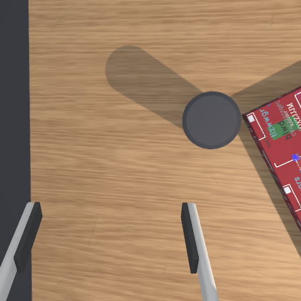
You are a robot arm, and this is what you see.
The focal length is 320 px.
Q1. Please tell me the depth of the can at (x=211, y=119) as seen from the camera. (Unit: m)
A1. Depth: 0.290 metres.

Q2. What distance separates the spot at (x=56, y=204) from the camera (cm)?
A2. Roughly 46.5 centimetres from the viewpoint.

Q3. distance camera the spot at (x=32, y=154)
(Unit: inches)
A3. That's 18.2 inches.

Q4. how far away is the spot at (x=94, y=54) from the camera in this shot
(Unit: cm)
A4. The depth is 43.5 centimetres.

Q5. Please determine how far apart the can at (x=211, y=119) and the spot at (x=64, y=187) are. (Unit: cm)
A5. Around 26.2 centimetres.

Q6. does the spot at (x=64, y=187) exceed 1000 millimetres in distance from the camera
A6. No.

